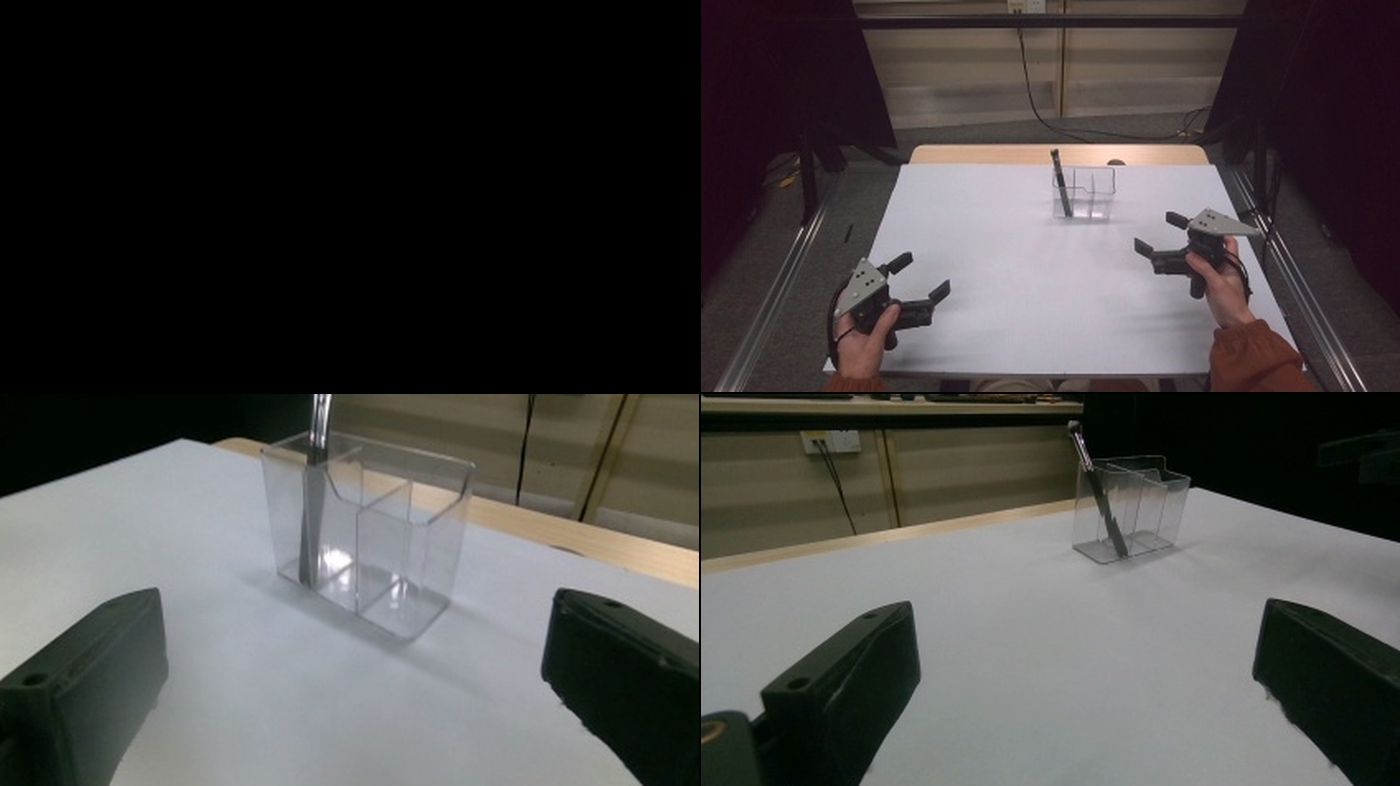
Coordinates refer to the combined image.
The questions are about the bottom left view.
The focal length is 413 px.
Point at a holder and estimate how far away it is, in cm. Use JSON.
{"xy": [370, 540], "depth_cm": 24.1}
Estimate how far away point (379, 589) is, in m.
0.256
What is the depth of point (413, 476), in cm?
26.7
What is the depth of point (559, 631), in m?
0.087
